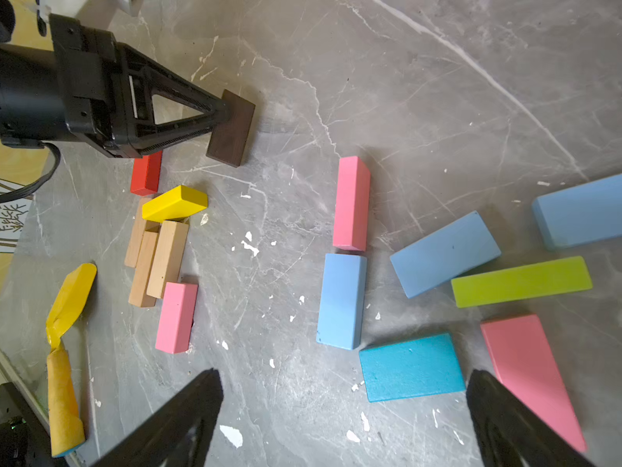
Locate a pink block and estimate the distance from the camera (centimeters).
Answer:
(177, 316), 26.4 centimeters

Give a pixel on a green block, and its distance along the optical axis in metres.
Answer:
[521,281], 0.122 metres

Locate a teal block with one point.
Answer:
[412,367]

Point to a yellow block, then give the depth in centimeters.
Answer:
[173, 202], 27.7 centimeters

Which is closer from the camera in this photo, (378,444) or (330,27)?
(378,444)

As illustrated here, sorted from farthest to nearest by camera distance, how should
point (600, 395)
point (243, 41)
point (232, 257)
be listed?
point (243, 41), point (232, 257), point (600, 395)

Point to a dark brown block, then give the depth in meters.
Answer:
(231, 129), 0.268 meters

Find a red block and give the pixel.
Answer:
(145, 172)

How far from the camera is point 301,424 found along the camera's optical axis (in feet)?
0.650

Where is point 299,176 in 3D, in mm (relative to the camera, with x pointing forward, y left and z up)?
(241, 8, 48)

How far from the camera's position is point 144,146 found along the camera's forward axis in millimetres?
223

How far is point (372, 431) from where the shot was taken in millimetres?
172

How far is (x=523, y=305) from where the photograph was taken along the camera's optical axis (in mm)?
142

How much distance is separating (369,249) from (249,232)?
12.1 centimetres

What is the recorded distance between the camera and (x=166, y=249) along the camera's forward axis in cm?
29.2

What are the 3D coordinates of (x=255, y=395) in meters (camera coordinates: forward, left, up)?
(0.222, 0.044, -0.124)

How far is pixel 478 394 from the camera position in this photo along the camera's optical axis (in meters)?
0.081

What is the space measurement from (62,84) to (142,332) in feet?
0.746

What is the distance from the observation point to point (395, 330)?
0.175 m

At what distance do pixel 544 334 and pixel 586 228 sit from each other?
0.187 feet

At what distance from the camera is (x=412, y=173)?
189mm

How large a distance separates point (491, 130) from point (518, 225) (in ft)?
0.210

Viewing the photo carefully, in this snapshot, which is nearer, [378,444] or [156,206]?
[378,444]
